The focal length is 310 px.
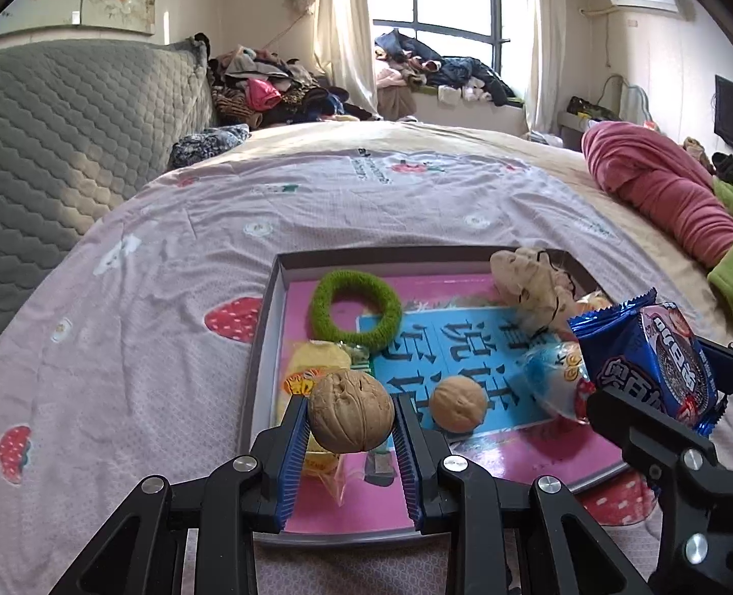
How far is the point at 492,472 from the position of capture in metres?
0.151

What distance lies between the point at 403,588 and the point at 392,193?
0.455m

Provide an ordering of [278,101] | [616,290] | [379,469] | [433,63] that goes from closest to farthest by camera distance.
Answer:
1. [379,469]
2. [616,290]
3. [278,101]
4. [433,63]

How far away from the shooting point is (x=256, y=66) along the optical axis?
1324 mm

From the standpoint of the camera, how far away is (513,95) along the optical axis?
7.465 feet

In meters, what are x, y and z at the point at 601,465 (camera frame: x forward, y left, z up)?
(0.142, -0.159, -0.106)

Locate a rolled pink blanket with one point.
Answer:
(663,188)

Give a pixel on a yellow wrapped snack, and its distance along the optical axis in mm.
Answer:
(320, 358), 183 mm

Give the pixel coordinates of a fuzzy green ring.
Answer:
(357,308)

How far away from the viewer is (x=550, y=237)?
36.8 centimetres

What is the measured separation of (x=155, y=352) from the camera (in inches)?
8.45

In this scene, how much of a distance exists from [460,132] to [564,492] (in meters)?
1.311

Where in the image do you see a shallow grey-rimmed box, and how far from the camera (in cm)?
(263,361), 19.4 cm

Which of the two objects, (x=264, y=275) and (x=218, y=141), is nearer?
(x=264, y=275)

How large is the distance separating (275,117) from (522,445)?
168.0 centimetres

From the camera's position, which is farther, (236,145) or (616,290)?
(236,145)

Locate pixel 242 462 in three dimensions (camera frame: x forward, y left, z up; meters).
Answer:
(0.074, 0.035, -0.046)

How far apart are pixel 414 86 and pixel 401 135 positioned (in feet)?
5.482

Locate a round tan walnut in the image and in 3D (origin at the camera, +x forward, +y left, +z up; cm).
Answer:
(350, 412), at (10.1, 0.5, -3.9)

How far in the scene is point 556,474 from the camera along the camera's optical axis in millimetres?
144

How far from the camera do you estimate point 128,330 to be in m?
0.232

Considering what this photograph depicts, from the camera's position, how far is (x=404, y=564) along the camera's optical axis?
11.5 centimetres
